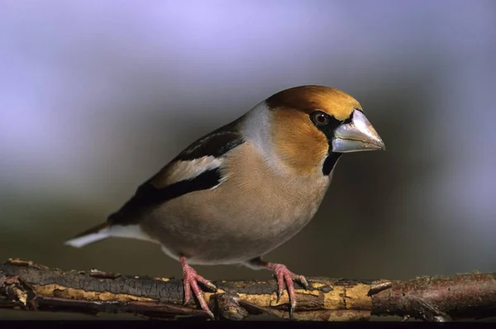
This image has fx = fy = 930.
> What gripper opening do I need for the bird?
About 8.4 cm.
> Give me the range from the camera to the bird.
About 42.7 cm.
